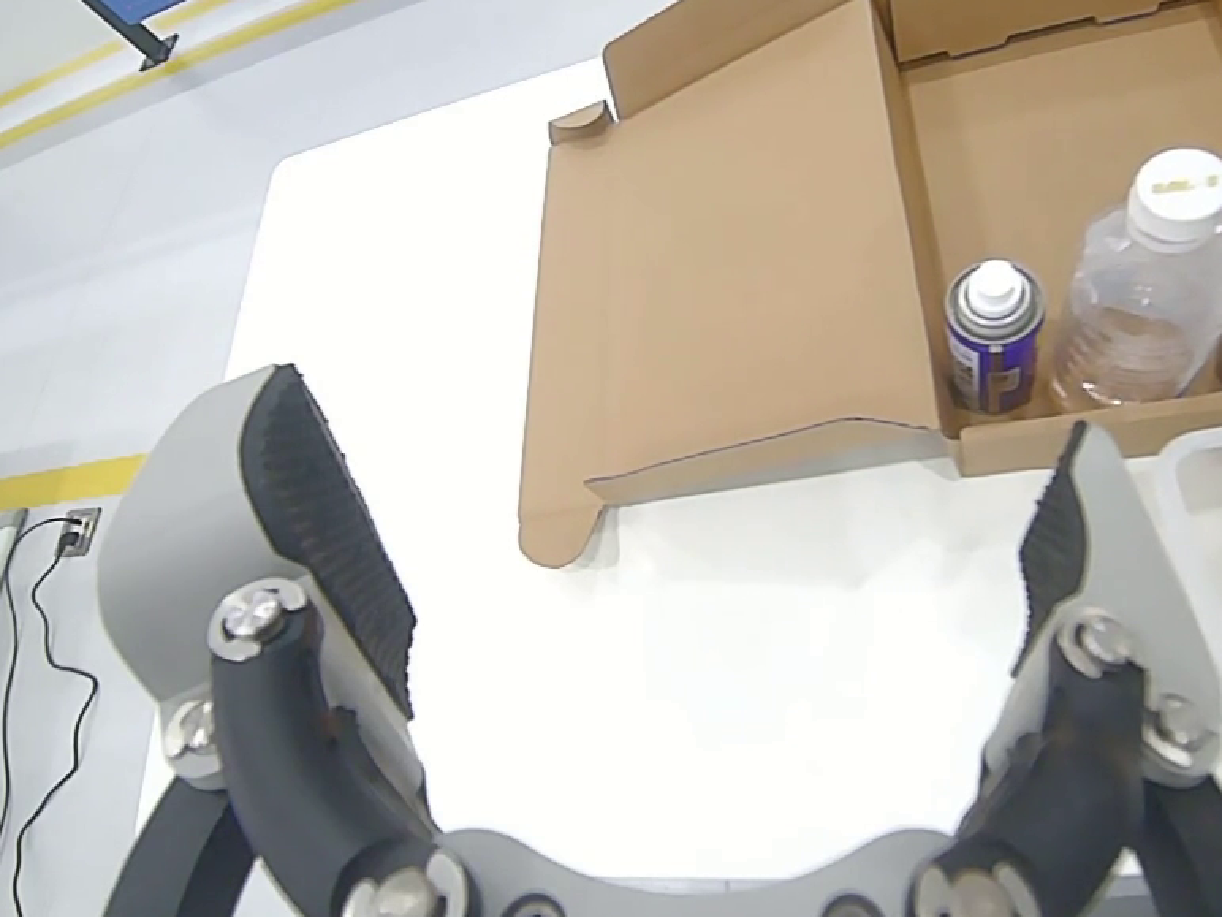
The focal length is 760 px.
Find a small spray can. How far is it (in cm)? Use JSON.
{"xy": [994, 308], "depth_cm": 34.0}
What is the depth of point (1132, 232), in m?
0.269
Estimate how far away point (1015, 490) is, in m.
0.405
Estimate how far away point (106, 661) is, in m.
1.541
